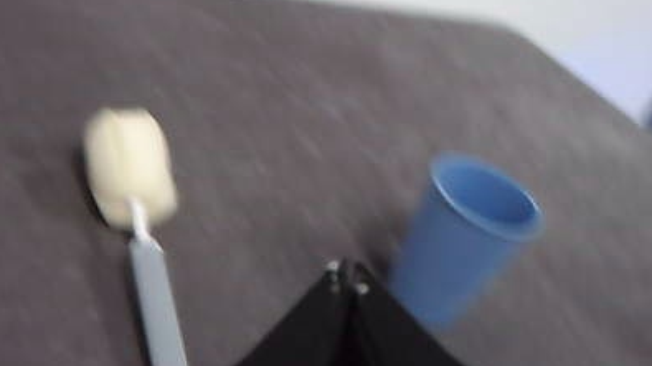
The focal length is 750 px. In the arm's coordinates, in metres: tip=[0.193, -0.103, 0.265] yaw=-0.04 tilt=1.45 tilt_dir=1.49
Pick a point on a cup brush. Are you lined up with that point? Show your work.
Cup brush: pixel (141, 238)
Spot straight below the gripper: below the image
Offset right in the image ≈ -0.055 m
Offset up in the image ≈ 0.288 m
Image right, in the arm's axes = (cos(yaw), sin(yaw)) = (cos(-0.04), sin(-0.04)) = (0.999, -0.040)
Image up, in the arm's axes = (-sin(yaw), cos(yaw)) = (0.040, 0.999)
Move = offset right * image right + offset up * image up = -0.055 * (0.999, -0.040) + 0.288 * (0.040, 0.999) = (-0.043, 0.290) m
New position = tip + move = (0.193, -0.103) + (-0.043, 0.290) = (0.150, 0.187) m
Length of the move = sqrt((-0.043)^2 + 0.290^2) = 0.293 m
Lined up (within 0.02 m)? 0.293 >= 0.02, so no
